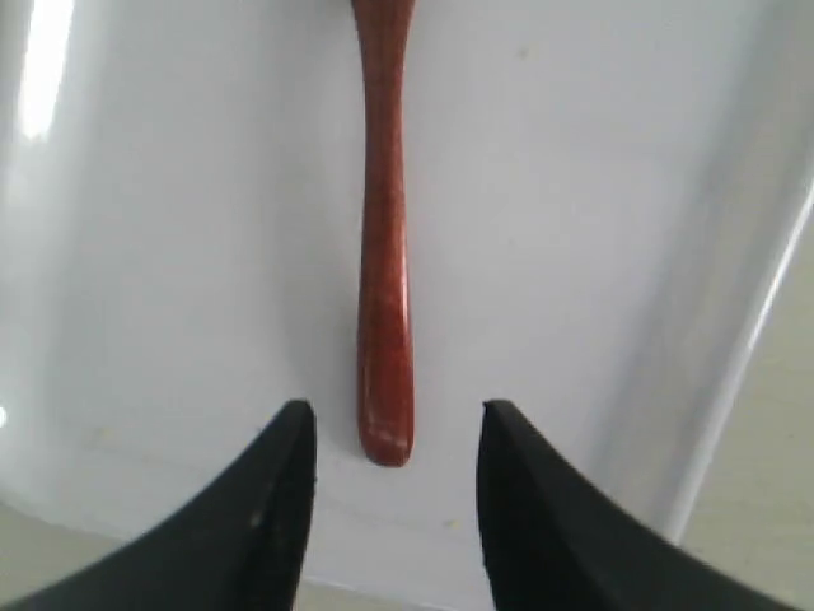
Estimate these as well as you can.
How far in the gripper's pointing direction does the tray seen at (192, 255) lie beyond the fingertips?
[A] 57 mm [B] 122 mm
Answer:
[A]
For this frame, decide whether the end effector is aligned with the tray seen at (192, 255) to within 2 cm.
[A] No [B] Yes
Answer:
[A]
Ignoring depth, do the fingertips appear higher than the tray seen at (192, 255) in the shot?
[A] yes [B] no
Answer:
[B]
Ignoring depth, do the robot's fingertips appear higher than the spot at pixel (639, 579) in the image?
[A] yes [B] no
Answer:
[A]
